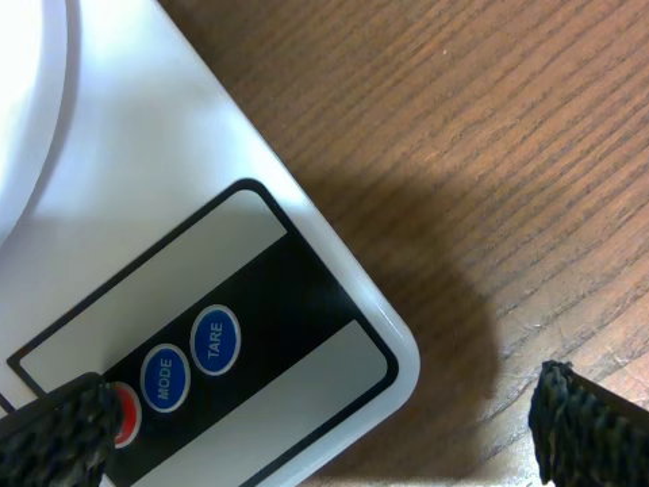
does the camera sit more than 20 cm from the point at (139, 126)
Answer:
No.
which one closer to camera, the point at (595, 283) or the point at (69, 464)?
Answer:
The point at (69, 464).
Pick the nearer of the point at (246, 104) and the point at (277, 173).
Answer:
The point at (277, 173).
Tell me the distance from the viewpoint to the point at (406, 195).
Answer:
11.3 cm.
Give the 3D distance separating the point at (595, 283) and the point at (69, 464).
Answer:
12.4 cm.
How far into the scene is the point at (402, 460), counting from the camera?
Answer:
11.2 cm.
